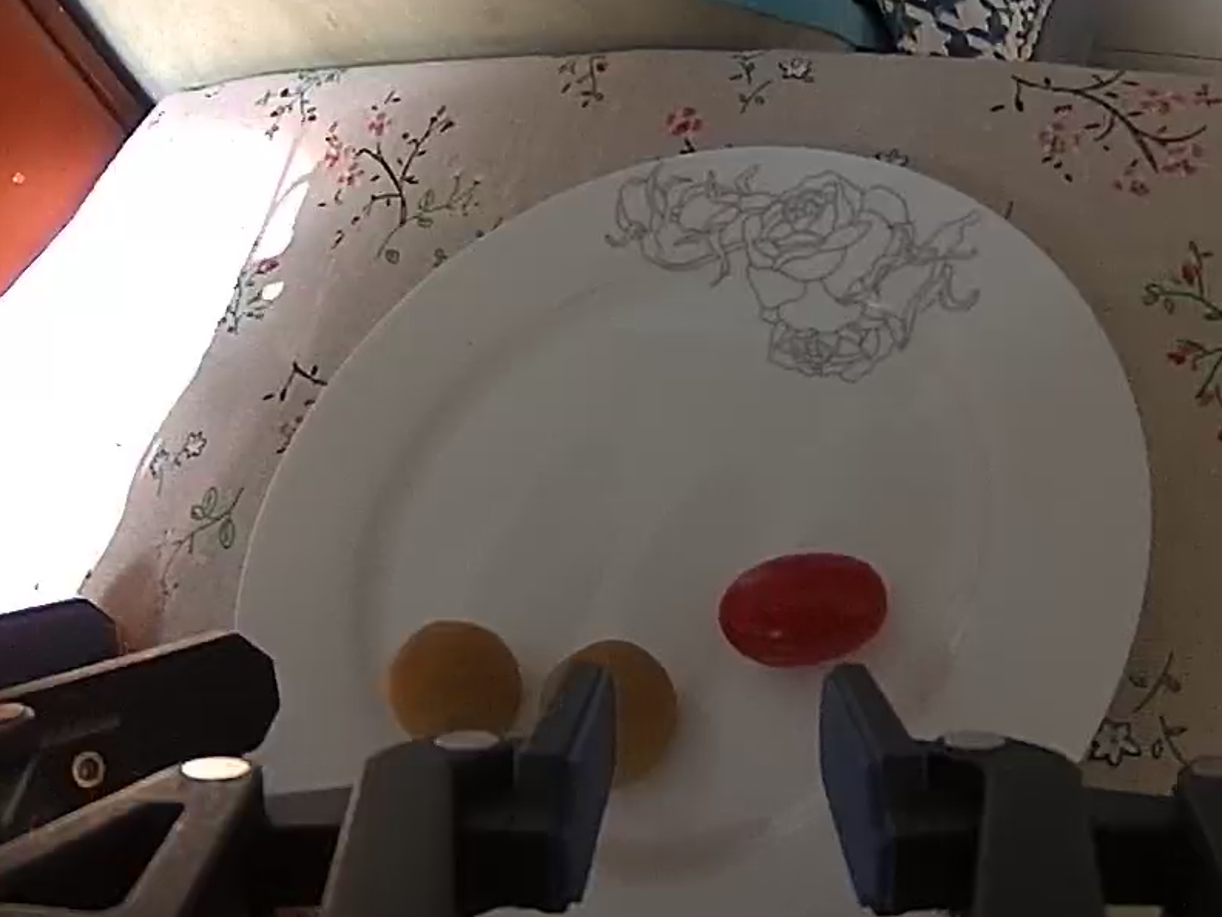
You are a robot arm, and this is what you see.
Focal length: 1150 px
> is the white plate at pixel column 699, row 368 down or up from the red oval fruit at pixel column 801, row 605 in the frame
up
> Does the red oval fruit at pixel column 801, row 605 measure under 1 cm across?
No
